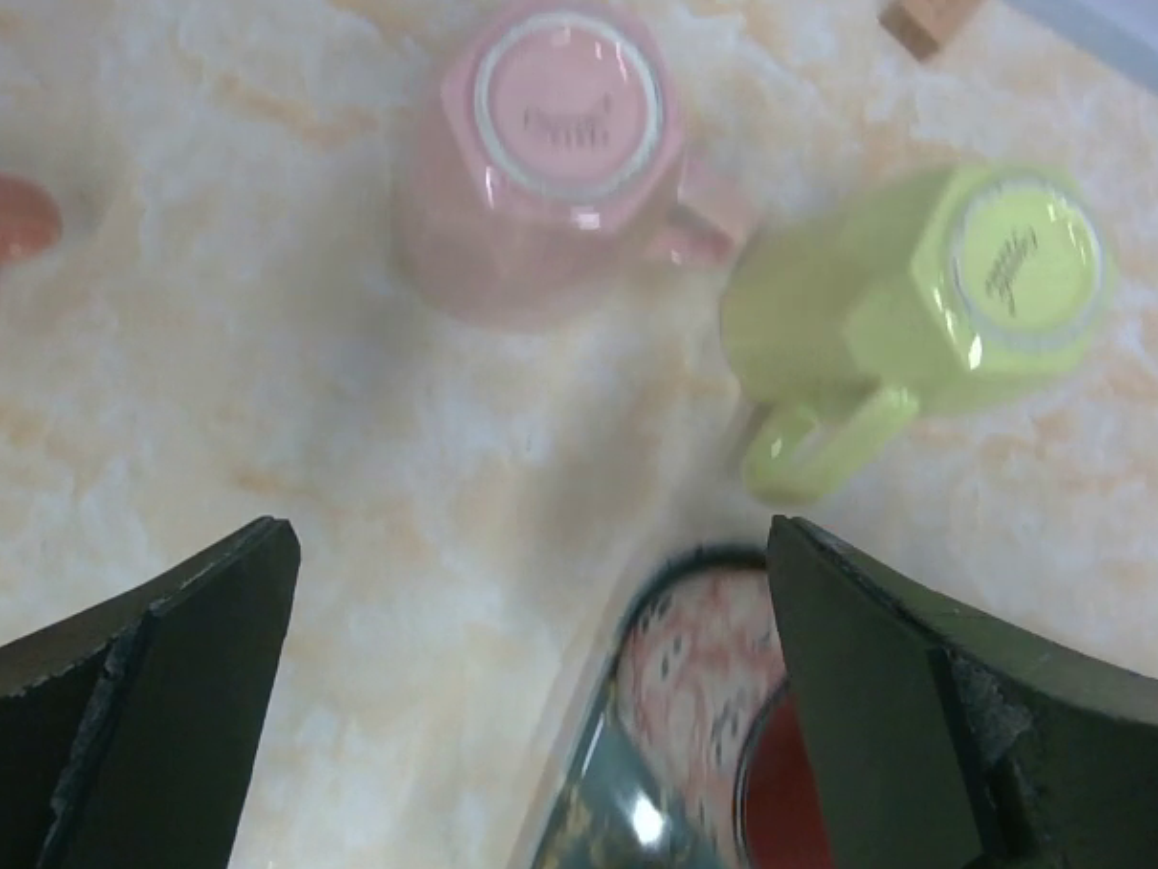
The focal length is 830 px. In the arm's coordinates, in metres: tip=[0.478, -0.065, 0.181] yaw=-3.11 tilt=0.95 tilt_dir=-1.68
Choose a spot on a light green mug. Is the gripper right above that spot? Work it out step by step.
Light green mug: pixel (913, 307)
Where the gripper would land: (448, 512)
Error right in the image ≈ 0.116 m
Error up in the image ≈ 0.058 m
Image right, in the arm's axes = (cos(yaw), sin(yaw)) = (cos(-3.11), sin(-3.11)) = (-1.000, -0.032)
Image up, in the arm's axes = (-sin(yaw), cos(yaw)) = (0.032, -1.000)
Move = error right × image right + error up × image up = 0.116 × (-1.000, -0.032) + 0.058 × (0.032, -1.000) = (-0.114, -0.062) m
Goal = tip + move = (0.478, -0.065) + (-0.114, -0.062) = (0.364, -0.127) m
Length of the move = √((-0.114)² + (-0.062)²) = 0.130 m
Lined up (within 0.02 m)? 0.130 ≥ 0.02, so no
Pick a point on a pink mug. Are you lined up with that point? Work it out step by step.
Pink mug: pixel (559, 188)
Where the gripper would land: (448, 512)
Error right in the image ≈ 0.017 m
Error up in the image ≈ 0.083 m
Image right, in the arm's axes = (cos(yaw), sin(yaw)) = (cos(-3.11), sin(-3.11)) = (-1.000, -0.032)
Image up, in the arm's axes = (-sin(yaw), cos(yaw)) = (0.032, -1.000)
Move = error right × image right + error up × image up = 0.017 × (-1.000, -0.032) + 0.083 × (0.032, -1.000) = (-0.014, -0.084) m
Goal = tip + move = (0.478, -0.065) + (-0.014, -0.084) = (0.464, -0.149) m
Length of the move = √((-0.014)² + (-0.084)²) = 0.085 m
Lined up (within 0.02 m)? 0.085 ≥ 0.02, so no
